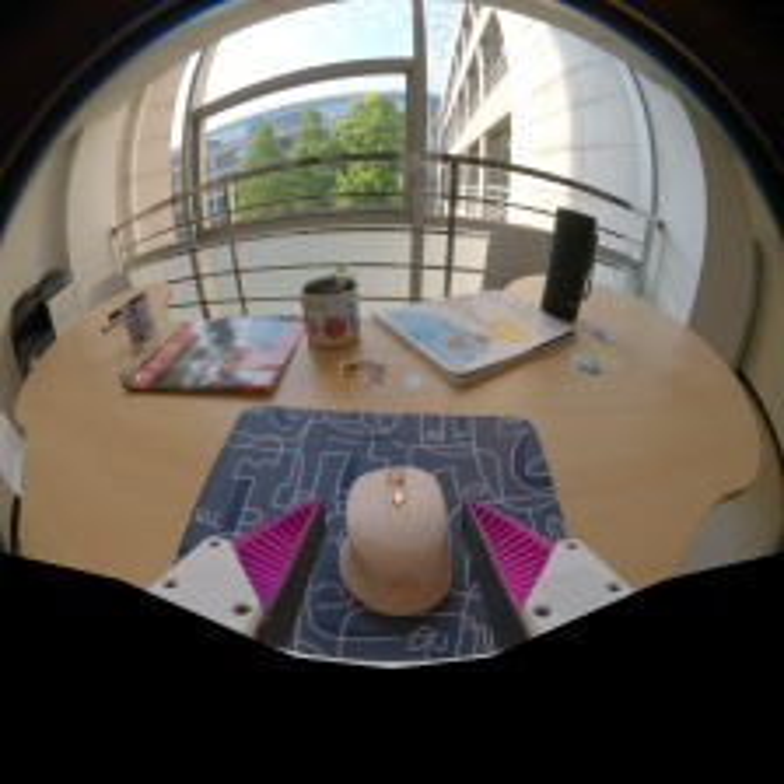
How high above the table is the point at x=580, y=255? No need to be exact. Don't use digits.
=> One hundred thirty-three millimetres.
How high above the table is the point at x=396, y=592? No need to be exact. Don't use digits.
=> Thirty-one millimetres.
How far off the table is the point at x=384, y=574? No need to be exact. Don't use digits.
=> Forty-three millimetres.
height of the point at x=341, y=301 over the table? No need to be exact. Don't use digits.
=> Seventy-four millimetres.
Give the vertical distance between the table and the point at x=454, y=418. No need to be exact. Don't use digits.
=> Zero millimetres.
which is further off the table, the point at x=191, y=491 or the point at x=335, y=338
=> The point at x=335, y=338.
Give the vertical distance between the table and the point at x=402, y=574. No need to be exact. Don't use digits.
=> Forty-six millimetres.
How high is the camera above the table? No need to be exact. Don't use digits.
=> Two hundred ten millimetres.
